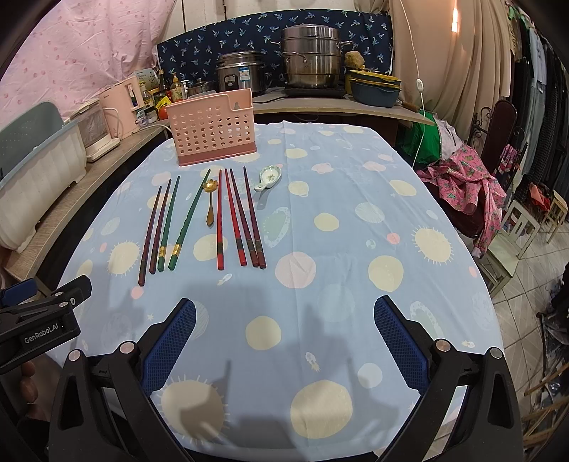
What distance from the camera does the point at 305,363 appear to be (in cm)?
17.3

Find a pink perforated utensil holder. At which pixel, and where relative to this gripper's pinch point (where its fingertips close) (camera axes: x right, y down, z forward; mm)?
(213, 128), offset (-155, -270, 278)

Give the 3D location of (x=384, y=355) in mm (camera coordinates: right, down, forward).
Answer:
(91, 108, 169)

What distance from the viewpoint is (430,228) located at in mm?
282

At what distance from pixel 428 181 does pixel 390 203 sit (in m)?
0.756

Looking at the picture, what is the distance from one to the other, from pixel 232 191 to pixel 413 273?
0.984 ft

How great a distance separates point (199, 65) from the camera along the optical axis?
989 mm

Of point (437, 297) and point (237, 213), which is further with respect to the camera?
point (237, 213)

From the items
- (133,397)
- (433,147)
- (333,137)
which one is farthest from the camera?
(433,147)

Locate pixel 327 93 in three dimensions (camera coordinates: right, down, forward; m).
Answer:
(0.184, -0.650, 0.820)

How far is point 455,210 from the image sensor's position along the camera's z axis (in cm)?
73.6

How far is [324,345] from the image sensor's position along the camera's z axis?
7.25 inches

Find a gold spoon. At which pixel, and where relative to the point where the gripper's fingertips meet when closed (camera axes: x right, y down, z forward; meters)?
[210, 202], offset (-0.124, -0.095, 0.212)

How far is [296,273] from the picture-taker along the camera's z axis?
24.3 cm

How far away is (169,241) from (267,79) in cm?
127.8

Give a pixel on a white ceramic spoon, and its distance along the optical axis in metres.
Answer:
(269, 177), 0.382 metres

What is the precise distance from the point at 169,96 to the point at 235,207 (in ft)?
3.809

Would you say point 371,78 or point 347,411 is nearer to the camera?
point 347,411

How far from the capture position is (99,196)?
0.407 m

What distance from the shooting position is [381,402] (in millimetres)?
138

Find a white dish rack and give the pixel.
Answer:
(38,170)
